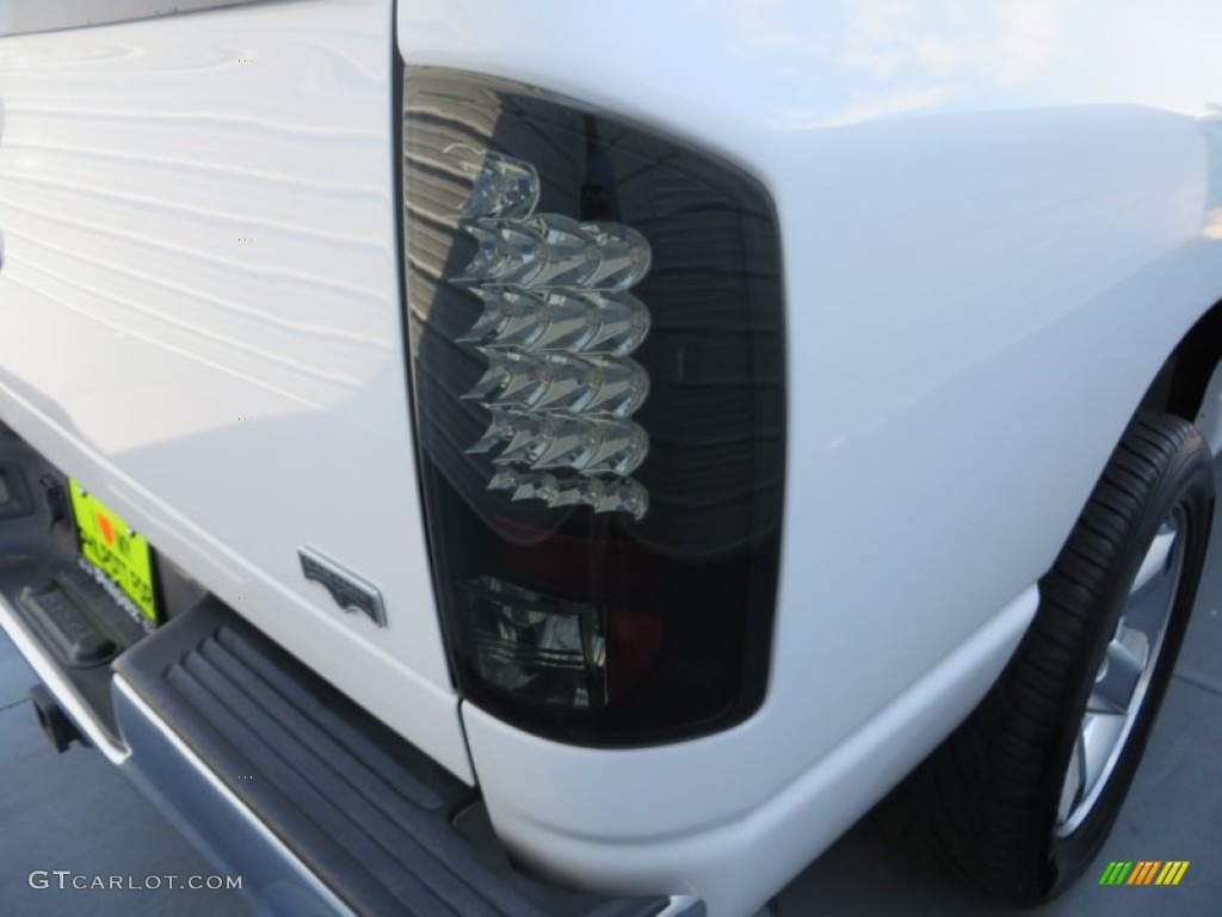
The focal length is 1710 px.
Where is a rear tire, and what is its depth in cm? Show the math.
Pixel: (1068, 682)
Endpoints: (983, 887), (1192, 429)
Span in the image = √((1192 − 983)² + (887 − 429)²) = 503 px
Actual span ≈ 63.2 cm
Depth = focal length × actual span ÷ span in the image = 1710 × 63.2 ÷ 503 = 214.9 cm
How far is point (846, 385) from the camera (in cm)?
154.5
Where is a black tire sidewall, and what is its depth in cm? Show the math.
Pixel: (1100, 632)
Endpoints: (1053, 893), (1195, 435)
Span in the image = √((1195 − 1053)² + (893 − 435)²) = 480 px
Actual span ≈ 62.5 cm
Depth = focal length × actual span ÷ span in the image = 1710 × 62.5 ÷ 480 = 222.7 cm
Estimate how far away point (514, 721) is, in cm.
162.9
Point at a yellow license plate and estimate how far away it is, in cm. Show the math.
Pixel: (113, 549)
Endpoints: (68, 479), (155, 621)
Span in the image = √((155 − 68)² + (621 − 479)²) = 167 px
Actual span ≈ 21.2 cm
Depth = focal length × actual span ÷ span in the image = 1710 × 21.2 ÷ 167 = 217.1 cm
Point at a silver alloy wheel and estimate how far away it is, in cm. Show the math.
Pixel: (1122, 675)
Endpoints: (1066, 836), (1180, 509)
Span in the image = √((1180 − 1066)² + (836 − 509)²) = 346 px
Actual span ≈ 48.3 cm
Depth = focal length × actual span ÷ span in the image = 1710 × 48.3 ÷ 346 = 238.7 cm
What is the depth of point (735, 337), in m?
1.48
